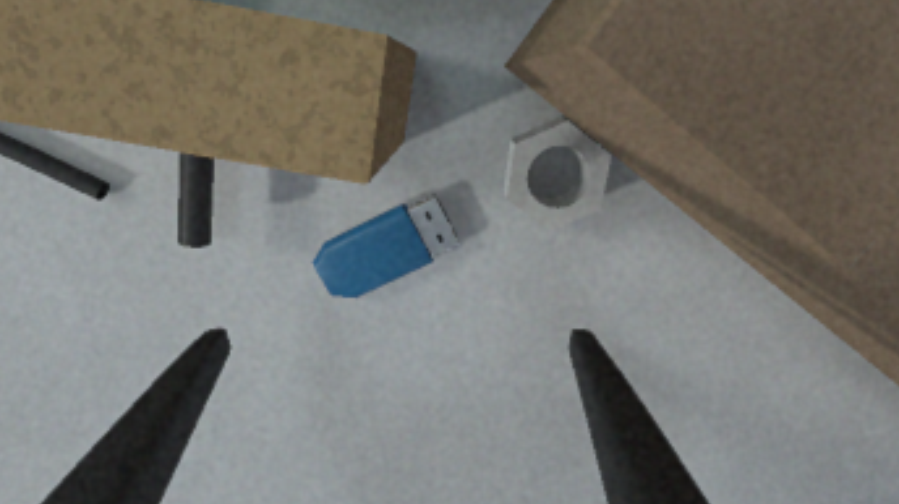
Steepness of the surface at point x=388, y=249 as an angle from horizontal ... 0°
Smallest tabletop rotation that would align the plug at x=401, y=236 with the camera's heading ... 60°
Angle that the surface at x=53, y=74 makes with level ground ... 0°
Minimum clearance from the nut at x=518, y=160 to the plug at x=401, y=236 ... 2 centimeters
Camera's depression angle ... 73°
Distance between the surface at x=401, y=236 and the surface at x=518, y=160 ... 4 centimeters
